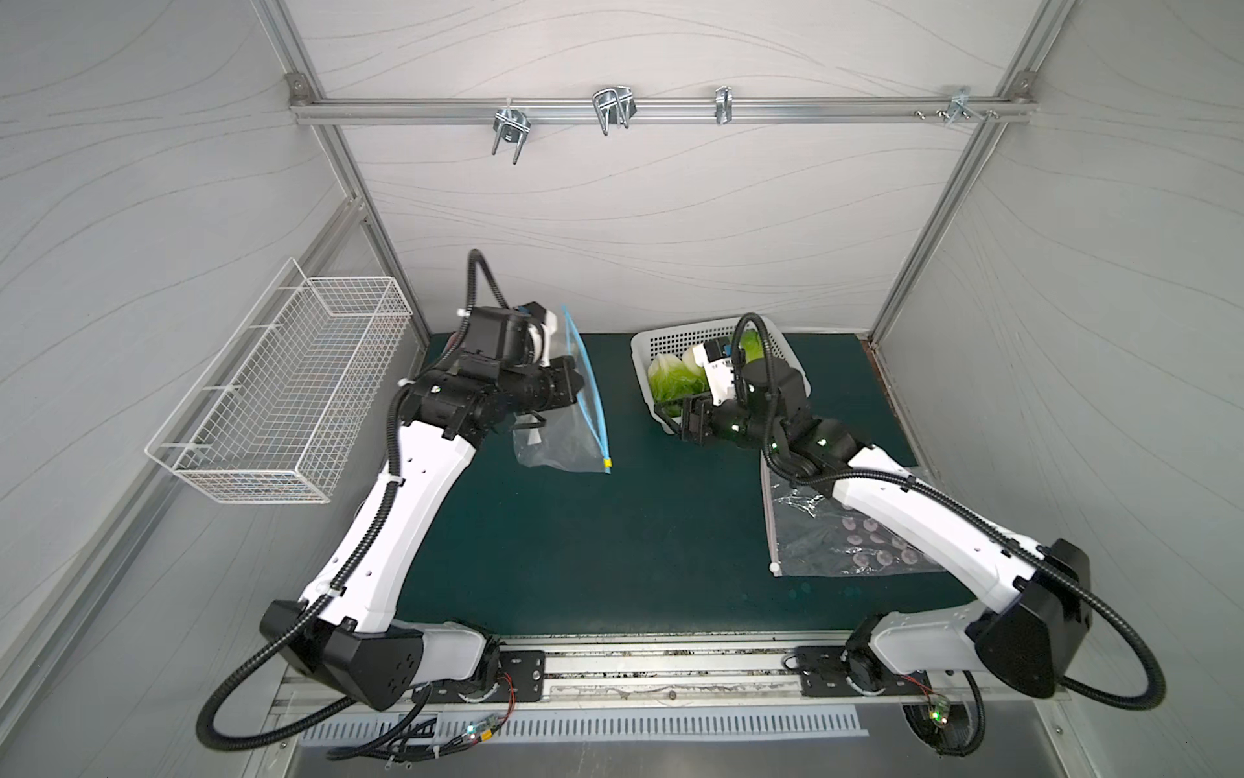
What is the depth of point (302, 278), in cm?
76.5
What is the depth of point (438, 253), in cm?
106.9
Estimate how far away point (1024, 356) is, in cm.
81.0
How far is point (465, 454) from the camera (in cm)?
47.2
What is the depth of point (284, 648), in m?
0.38
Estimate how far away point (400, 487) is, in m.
0.43
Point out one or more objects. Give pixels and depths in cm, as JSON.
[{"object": "aluminium base rail", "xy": [627, 666], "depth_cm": 76.5}]
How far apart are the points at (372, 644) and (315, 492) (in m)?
0.28
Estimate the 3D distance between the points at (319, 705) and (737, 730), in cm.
64.2
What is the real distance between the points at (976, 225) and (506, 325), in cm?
92.9
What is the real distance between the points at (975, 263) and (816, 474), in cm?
68.1
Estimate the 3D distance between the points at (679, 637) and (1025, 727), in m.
0.53
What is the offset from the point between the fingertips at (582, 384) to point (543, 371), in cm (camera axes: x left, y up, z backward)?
4.0, 1.8, 9.9
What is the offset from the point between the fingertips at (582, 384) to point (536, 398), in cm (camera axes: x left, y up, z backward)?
4.4, -1.7, 12.8
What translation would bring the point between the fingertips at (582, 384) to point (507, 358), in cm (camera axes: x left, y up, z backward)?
6.4, 3.0, 18.6
